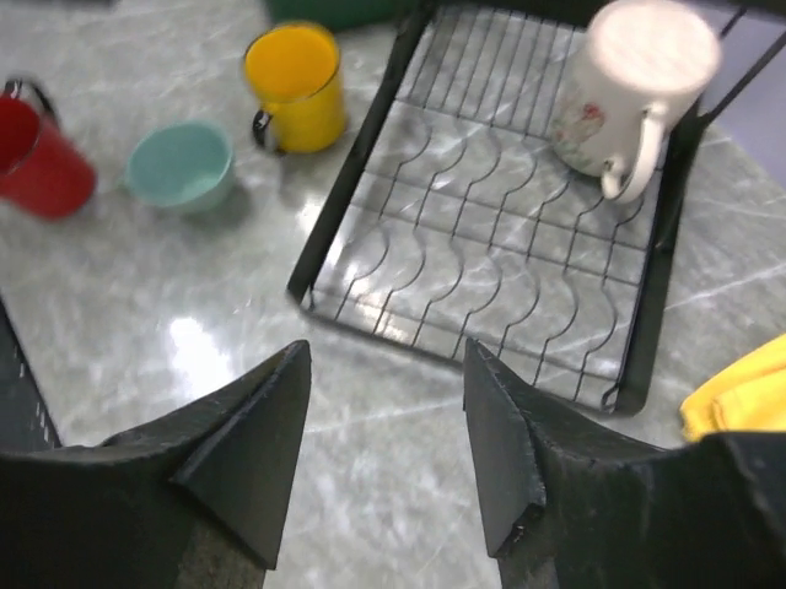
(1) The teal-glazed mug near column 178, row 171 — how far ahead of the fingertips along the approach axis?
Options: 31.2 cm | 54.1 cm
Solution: 31.2 cm
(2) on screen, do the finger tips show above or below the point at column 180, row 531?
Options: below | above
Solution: above
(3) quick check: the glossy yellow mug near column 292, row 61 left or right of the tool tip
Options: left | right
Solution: left
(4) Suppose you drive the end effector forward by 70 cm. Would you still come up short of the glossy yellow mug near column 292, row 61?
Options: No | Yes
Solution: No
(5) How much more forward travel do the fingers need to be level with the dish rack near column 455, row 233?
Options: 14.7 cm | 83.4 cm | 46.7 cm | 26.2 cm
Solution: 26.2 cm
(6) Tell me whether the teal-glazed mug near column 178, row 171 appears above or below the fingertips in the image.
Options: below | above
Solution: above
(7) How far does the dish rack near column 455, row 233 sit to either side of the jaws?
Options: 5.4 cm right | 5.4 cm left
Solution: 5.4 cm right
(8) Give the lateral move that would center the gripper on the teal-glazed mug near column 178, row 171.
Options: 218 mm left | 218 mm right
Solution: 218 mm left
